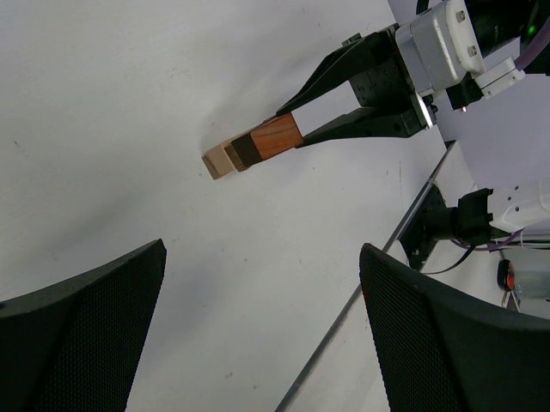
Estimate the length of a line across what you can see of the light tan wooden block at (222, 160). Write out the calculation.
Real size ≈ 3.1 cm
Edges: (215, 146), (229, 173)
Apparent size = sqrt((229 - 215)^2 + (173 - 146)^2) = 30 px
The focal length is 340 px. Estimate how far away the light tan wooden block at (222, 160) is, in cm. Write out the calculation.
Depth = focal length * real size / apparent size = 340 * 3.1 / 30 = 35.1 cm
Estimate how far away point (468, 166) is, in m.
0.848
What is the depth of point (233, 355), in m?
0.373
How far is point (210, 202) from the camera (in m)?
0.377
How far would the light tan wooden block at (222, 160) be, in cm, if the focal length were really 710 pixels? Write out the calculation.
Depth = focal length * real size / apparent size = 710 * 3.1 / 30 = 73.4 cm
